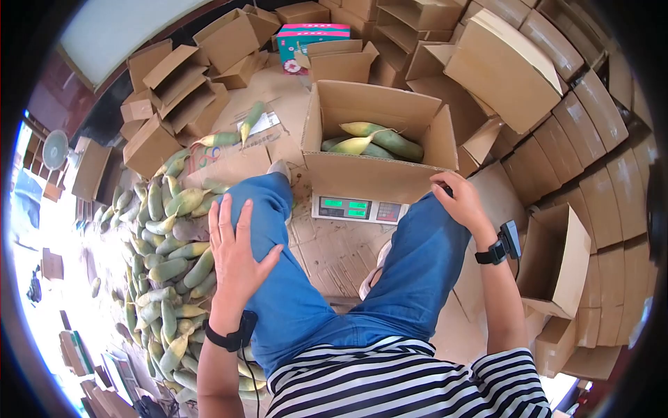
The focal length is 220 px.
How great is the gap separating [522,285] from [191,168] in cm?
148.9

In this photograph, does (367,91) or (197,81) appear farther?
(197,81)

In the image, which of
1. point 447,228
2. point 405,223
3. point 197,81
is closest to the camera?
point 447,228

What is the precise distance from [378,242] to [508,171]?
31.41 inches

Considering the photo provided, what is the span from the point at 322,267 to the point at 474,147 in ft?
2.297

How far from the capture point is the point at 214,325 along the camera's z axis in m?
0.250

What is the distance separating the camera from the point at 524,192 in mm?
764

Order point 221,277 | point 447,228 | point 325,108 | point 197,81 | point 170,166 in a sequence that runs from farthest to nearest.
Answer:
1. point 170,166
2. point 197,81
3. point 325,108
4. point 447,228
5. point 221,277

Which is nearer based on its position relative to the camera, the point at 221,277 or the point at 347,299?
the point at 221,277

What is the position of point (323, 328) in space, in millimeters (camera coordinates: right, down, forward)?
(-27, 237, 392)

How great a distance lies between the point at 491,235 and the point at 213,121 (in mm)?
1151

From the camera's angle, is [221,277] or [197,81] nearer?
[221,277]

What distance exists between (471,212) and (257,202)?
35.8 centimetres

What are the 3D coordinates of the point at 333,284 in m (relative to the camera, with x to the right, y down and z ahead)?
(-0.013, 0.253, 0.718)

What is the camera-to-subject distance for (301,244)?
749 millimetres

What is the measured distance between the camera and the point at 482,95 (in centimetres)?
42.1

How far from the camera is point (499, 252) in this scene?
27.8 cm

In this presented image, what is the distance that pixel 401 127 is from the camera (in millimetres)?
581

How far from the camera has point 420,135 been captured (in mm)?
604

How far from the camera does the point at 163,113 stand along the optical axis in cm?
61.4

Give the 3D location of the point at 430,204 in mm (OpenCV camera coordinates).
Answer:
(181, -14, 388)

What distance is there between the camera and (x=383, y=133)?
572 mm

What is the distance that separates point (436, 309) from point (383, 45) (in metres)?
1.059
